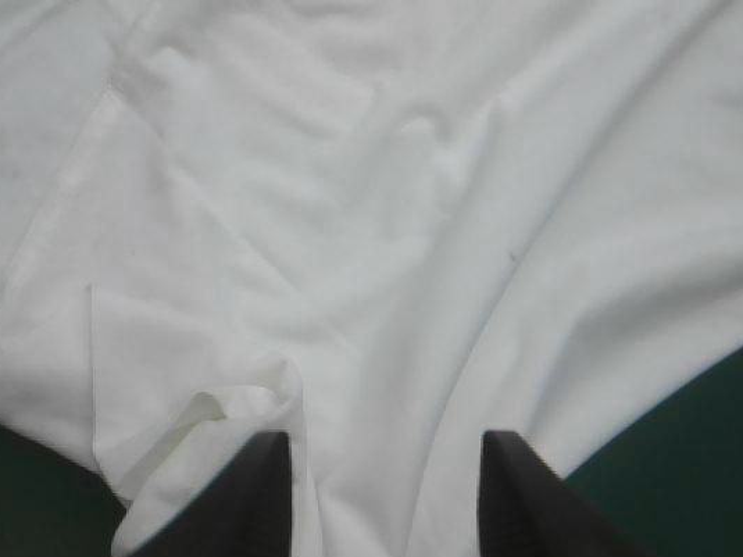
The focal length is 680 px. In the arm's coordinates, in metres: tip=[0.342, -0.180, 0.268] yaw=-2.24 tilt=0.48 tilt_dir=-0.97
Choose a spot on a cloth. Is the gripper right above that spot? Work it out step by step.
Cloth: pixel (382, 232)
Spot straight below the gripper: (323, 412)
Gap right in the picture ≈ 0.029 m
Gap up in the picture ≈ 0.081 m
Picture right, in the arm's axes = (cos(yaw), sin(yaw)) = (cos(-2.24), sin(-2.24)) = (-0.620, -0.784)
Picture up, in the arm's axes = (-sin(yaw), cos(yaw)) = (0.784, -0.620)
Move = gap right * picture right + gap up * picture up = 0.029 * (-0.620, -0.784) + 0.081 * (0.784, -0.620) = (0.046, -0.073) m
Target = tip + move = (0.342, -0.180) + (0.046, -0.073) = (0.388, -0.253) m
Distance to move = sqrt(0.046^2 + (-0.073)^2) = 0.086 m
Lined up (within 0.02 m)? 0.086 >= 0.02, so no
